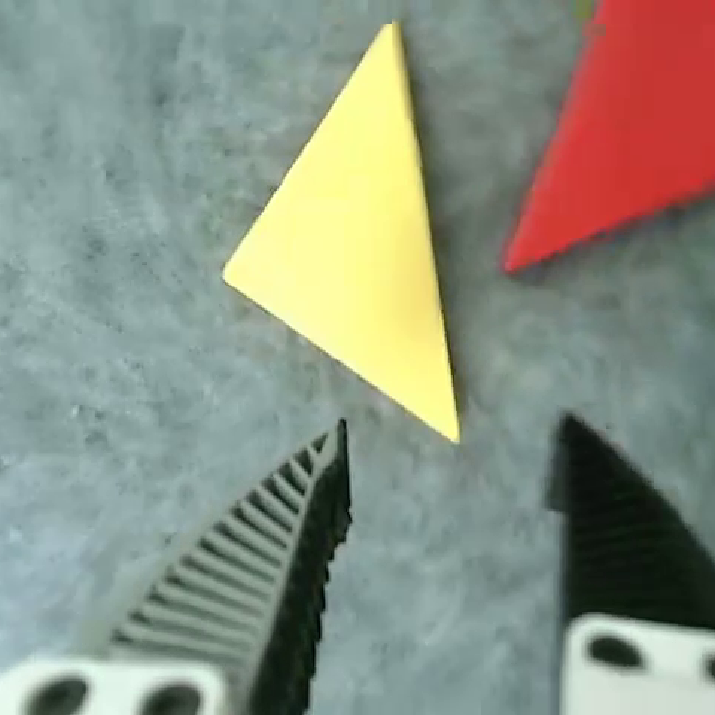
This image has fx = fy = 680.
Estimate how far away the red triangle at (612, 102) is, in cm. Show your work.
Real size ≈ 3.7 cm
Edges: (586, 38), (655, 208)
Size in the image = sqrt((655 - 586)^2 + (208 - 38)^2) = 183 px
Depth = focal length * real size / size in the image = 680 * 3.7 / 183 = 13.7 cm
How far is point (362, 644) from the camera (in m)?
0.177
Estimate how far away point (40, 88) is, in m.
0.143
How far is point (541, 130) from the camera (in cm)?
14.3
